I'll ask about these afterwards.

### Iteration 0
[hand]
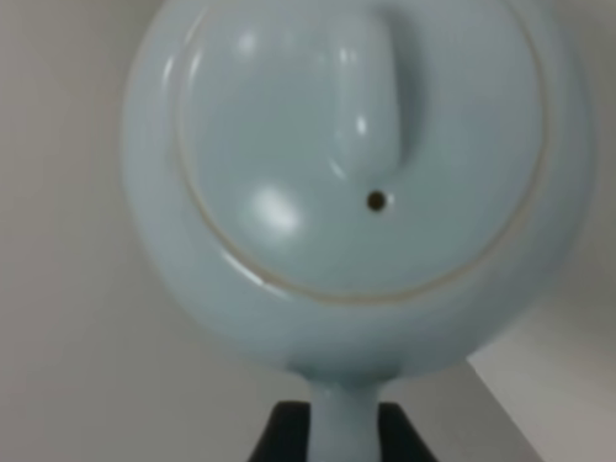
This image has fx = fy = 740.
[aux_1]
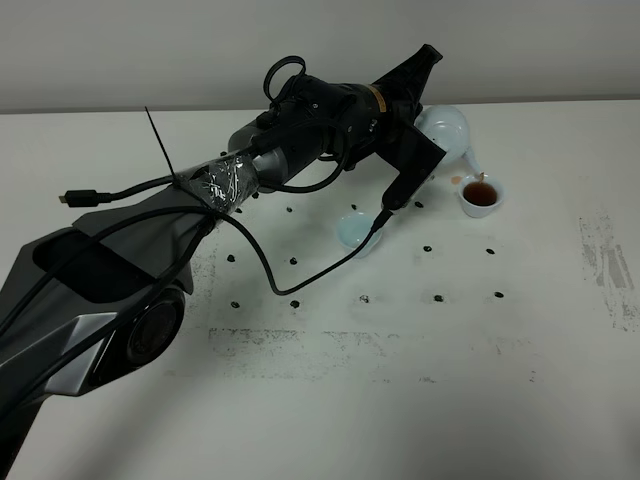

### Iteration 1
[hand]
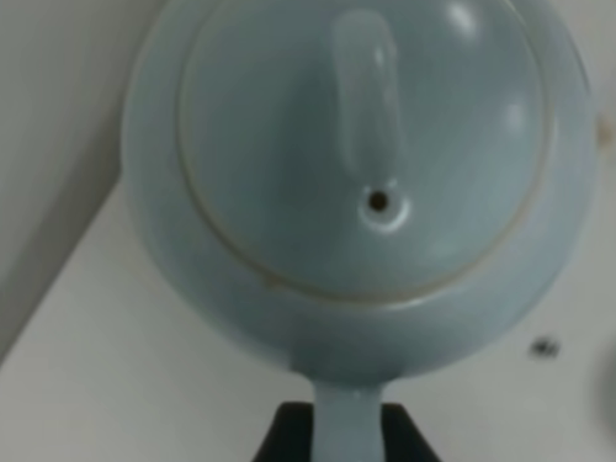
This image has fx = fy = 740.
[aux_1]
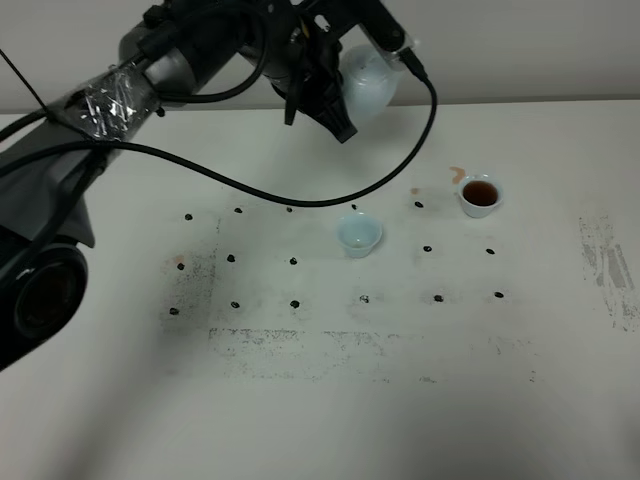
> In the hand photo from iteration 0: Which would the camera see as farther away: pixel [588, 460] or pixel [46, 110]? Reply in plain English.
Farther: pixel [46, 110]
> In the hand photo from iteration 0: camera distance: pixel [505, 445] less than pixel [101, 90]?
Yes.
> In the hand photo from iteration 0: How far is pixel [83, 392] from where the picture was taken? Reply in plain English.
Somewhere near 30.1 centimetres.
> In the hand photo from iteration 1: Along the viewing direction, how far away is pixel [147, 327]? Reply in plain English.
About 33.0 centimetres from the camera.
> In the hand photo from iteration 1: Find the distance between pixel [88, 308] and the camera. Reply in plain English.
That's 34.1 centimetres.
